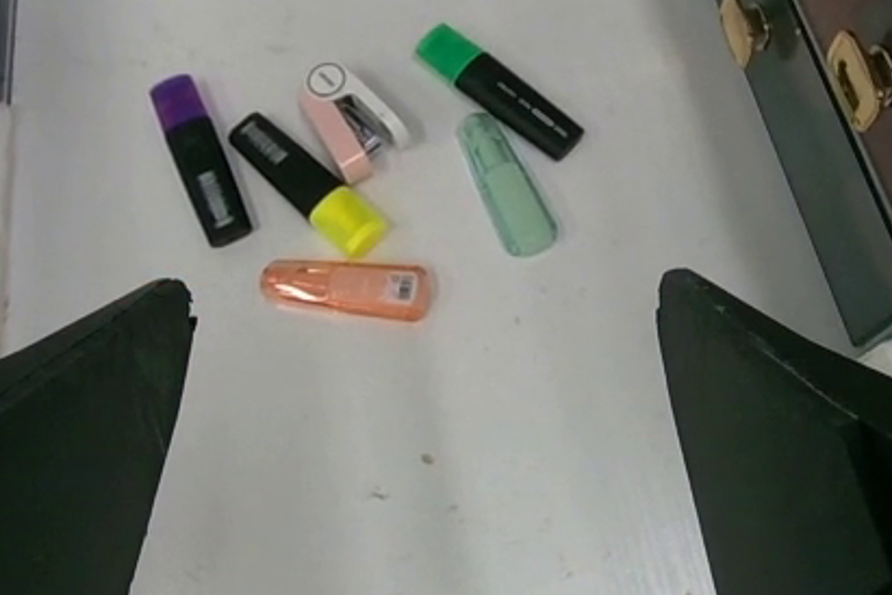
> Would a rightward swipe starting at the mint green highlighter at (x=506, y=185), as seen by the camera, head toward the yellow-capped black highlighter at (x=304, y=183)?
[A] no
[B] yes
A
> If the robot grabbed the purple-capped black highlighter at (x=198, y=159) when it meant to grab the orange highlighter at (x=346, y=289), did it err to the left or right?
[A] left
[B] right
A
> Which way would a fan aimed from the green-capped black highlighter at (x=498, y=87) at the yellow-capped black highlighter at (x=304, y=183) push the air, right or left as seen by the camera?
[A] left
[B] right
A
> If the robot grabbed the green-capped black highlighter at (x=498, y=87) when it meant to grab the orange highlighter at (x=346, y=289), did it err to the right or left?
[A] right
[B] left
A
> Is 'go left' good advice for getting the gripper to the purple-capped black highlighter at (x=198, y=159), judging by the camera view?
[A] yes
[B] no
A
